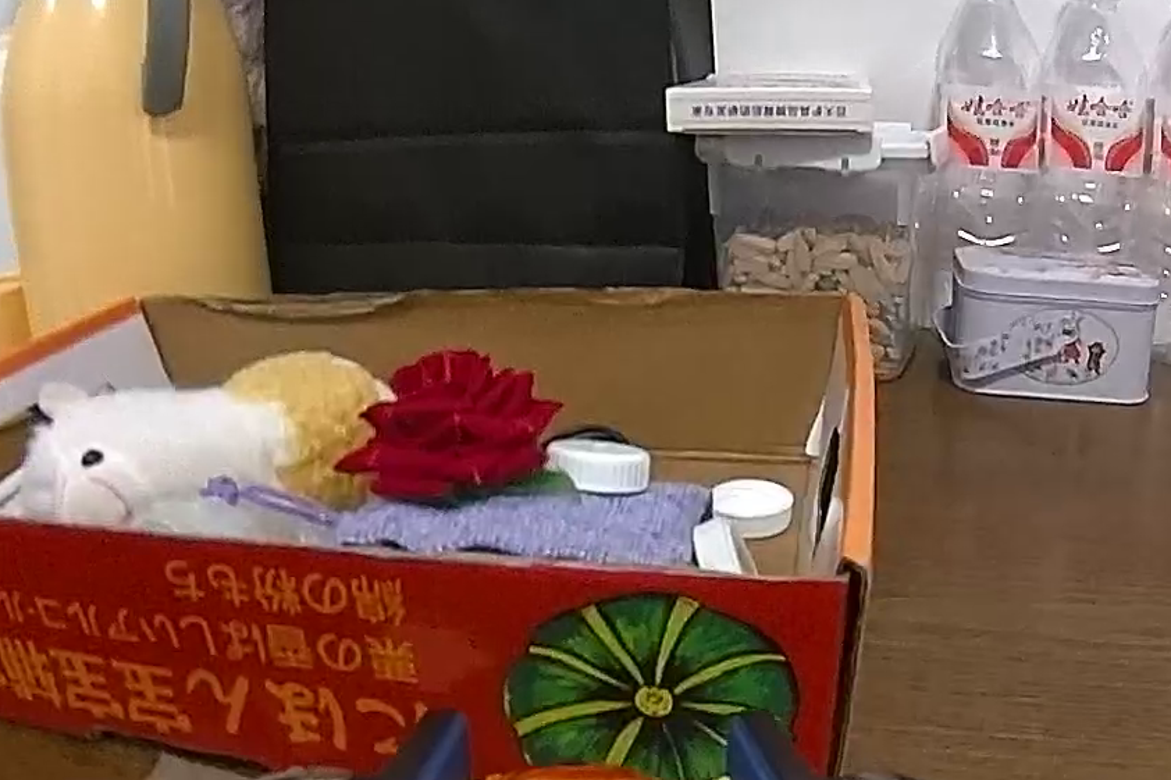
Prompt: Assuming the white plush toy stays put, should the tin seen at (1049, 323) be carried down or up in the picture to reach it?
A. up
B. down
Response: B.

Prompt: Is the purple knitted cloth seen at (513, 522) farther from or closer to the camera than the tin seen at (1049, 323)? State which.
A. closer
B. farther
Response: A.

Prompt: For the red fabric flower, the stationary target, which direction must the white plush toy be moved horizontally in the image?
A. left
B. right
Response: B.

Prompt: The tin seen at (1049, 323) is the target. Does the red cardboard box seen at (180, 668) need to go farther from the camera or closer to it to reach it? Pick one.
A. closer
B. farther
Response: B.

